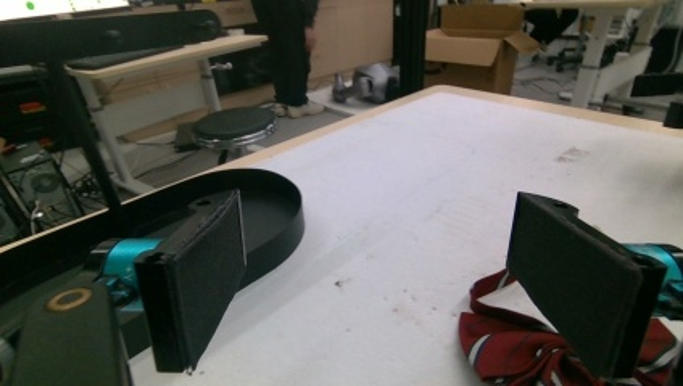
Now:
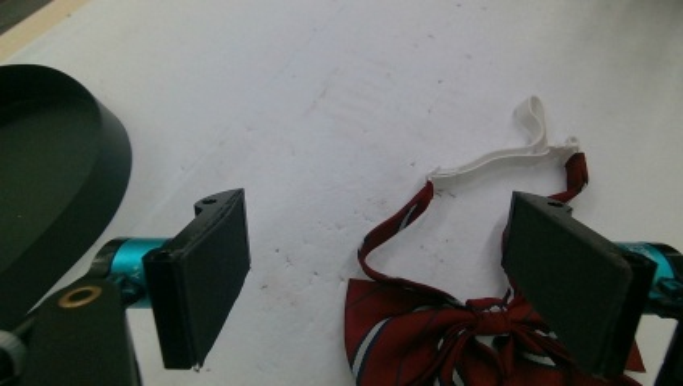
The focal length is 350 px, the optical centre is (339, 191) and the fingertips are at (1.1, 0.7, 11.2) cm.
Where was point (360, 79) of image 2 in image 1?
[463, 206]
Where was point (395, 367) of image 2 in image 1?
[503, 362]
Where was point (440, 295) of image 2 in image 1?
[535, 323]
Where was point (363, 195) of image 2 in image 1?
[468, 268]
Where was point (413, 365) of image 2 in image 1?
[517, 362]
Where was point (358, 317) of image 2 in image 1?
[469, 332]
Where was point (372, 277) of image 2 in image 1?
[477, 312]
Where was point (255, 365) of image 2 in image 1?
[386, 357]
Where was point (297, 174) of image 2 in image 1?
[419, 250]
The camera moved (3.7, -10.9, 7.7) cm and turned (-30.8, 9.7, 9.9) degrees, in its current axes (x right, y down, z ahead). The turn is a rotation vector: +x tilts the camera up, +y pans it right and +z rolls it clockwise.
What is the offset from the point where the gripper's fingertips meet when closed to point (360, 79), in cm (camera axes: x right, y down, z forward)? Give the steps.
Match in image 1: (463, 206)
Lens distortion: small
Corrected for the turn = (463, 206) rotated by (30.8, -9.7, -9.9) degrees = (395, -13)
Parallax in y = -13 − 79 = -92 px
Pixels from centre = -13 − 191 = -204 px
Depth = (focal length × move down − pixels from centre × move ahead) / parallax = (350 × (-10.9) − (-204) × 7.7) / (-92) = (-3815 − (-1570.8)) / (-92) = -2244.2 / (-92) = 24.4 cm
Right of the camera = (x − centre x) × depth / focal length = (360 − 339) × 24.4 / 350 = 1.5 cm
Down from the camera = (y − centre y) × depth / focal length = (79 − 191) × 24.4 / 350 = -7.8 cm
Offset = (right, down, depth) − fingertips = (1.5, -7.8, 24.4) − (1.1, 0.7, 11.2) = (0.4, -8.5, 13.2) cm
Between the fingers? no
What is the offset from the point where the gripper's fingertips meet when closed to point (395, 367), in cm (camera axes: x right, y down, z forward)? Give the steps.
Match in image 1: (503, 362)
Lens distortion: small
Corrected for the turn = (503, 362) rotated by (30.8, -9.7, -9.9) degrees = (433, 137)
Parallax in y = 137 − 367 = -230 px
Pixels from centre = 137 − 191 = -54 px
Depth = (focal length × move down − pixels from centre × move ahead) / parallax = (350 × (-10.9) − (-54) × 7.7) / (-230) = (-3815 − (-415.8)) / (-230) = -3399.2 / (-230) = 14.8 cm
Right of the camera = (x − centre x) × depth / focal length = (395 − 339) × 14.8 / 350 = 2.4 cm
Down from the camera = (y − centre y) × depth / focal length = (367 − 191) × 14.8 / 350 = 7.4 cm
Offset = (right, down, depth) − fingertips = (2.4, 7.4, 14.8) − (1.1, 0.7, 11.2) = (1.3, 6.7, 3.6) cm
Between the fingers? no
